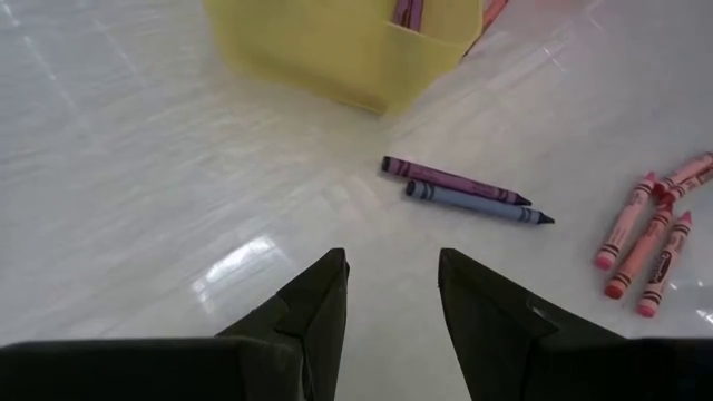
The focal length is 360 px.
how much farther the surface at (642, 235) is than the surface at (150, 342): 19.3 cm.
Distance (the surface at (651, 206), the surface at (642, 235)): 2.9 cm.
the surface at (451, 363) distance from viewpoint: 17.3 cm.
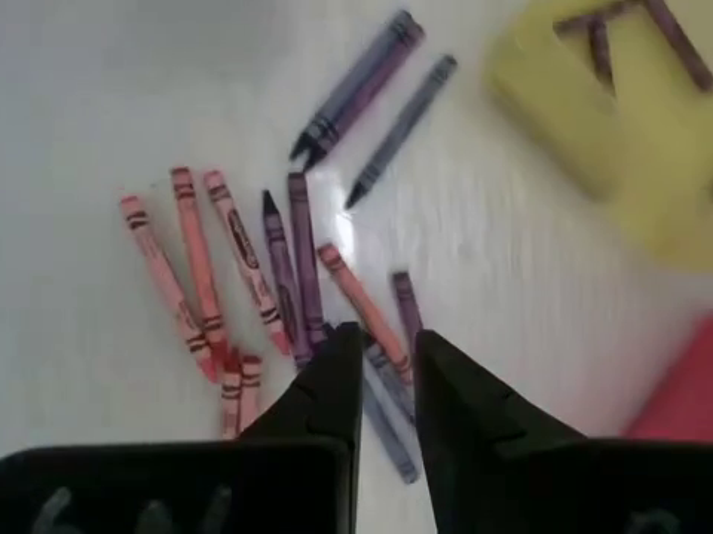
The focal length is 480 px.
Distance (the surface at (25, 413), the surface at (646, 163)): 36.8 cm.
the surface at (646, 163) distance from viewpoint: 29.9 cm.
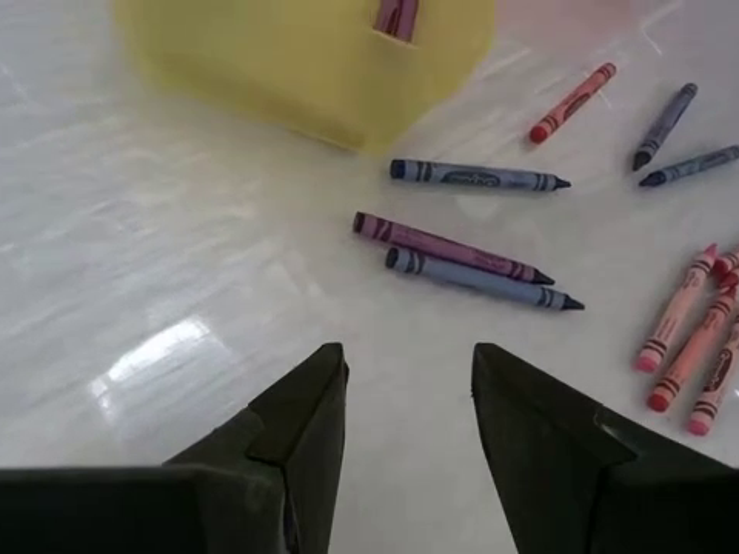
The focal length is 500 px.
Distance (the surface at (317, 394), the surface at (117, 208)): 12.7 cm.
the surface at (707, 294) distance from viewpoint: 25.4 cm.
